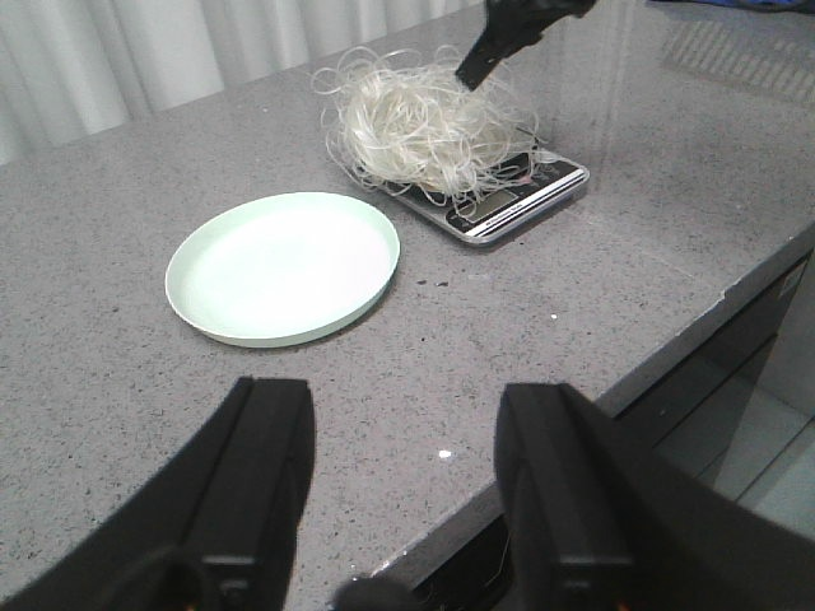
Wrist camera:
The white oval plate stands 2.1 cm high.
